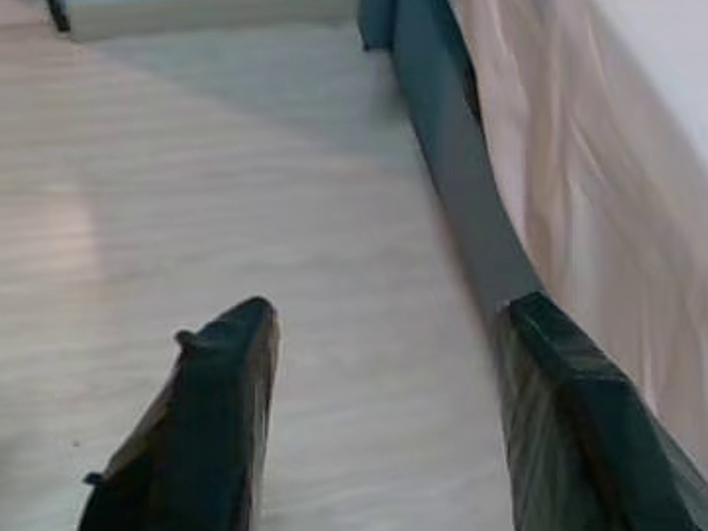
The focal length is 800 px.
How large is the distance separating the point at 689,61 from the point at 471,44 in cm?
22.9

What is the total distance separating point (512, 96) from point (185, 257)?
0.451 meters

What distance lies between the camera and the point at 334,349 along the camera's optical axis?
865 millimetres

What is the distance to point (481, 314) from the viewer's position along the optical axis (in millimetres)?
895

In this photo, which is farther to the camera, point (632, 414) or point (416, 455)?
point (416, 455)

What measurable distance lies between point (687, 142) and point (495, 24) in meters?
0.233

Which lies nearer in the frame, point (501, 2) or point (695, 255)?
point (695, 255)

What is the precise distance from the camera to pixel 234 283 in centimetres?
89.8

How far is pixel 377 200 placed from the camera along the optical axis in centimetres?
97.7

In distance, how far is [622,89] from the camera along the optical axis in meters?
0.499

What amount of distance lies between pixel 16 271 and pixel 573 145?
0.639 m

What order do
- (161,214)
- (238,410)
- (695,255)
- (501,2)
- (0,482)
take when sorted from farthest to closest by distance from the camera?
(161,214) > (0,482) > (501,2) > (695,255) > (238,410)

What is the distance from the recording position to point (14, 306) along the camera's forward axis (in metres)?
0.865

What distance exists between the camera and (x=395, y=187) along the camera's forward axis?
990 mm

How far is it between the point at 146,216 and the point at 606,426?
2.991 ft

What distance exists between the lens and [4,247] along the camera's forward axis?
904 mm

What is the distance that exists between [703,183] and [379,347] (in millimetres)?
475

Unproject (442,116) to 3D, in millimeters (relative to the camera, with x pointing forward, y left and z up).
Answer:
(841, -92, 157)

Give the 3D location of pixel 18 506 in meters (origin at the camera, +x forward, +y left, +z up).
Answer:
(0.767, 0.326, -0.234)

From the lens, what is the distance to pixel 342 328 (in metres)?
0.878

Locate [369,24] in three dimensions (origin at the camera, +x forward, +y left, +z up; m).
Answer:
(1.086, -0.021, 0.332)

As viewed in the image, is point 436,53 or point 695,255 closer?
point 695,255

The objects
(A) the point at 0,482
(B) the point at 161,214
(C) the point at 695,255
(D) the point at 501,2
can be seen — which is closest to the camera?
(C) the point at 695,255
